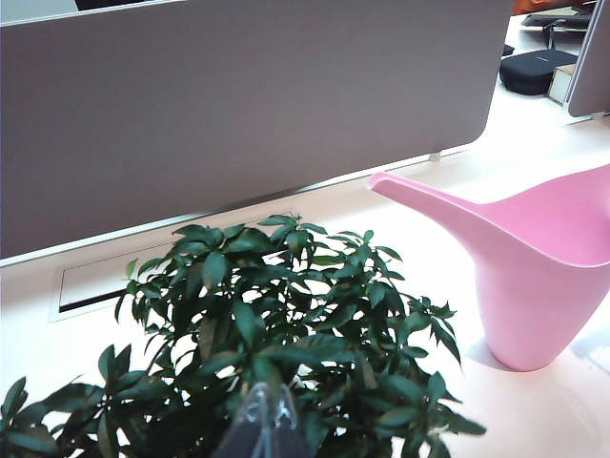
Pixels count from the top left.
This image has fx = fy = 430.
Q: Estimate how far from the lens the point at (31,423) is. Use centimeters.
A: 21.9cm
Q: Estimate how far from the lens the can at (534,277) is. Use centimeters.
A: 39.8cm
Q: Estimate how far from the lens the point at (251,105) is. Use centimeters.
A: 69.5cm
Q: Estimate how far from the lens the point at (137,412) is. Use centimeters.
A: 22.4cm
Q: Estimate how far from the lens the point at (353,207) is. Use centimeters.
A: 78.4cm
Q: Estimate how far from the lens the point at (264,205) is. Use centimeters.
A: 80.6cm
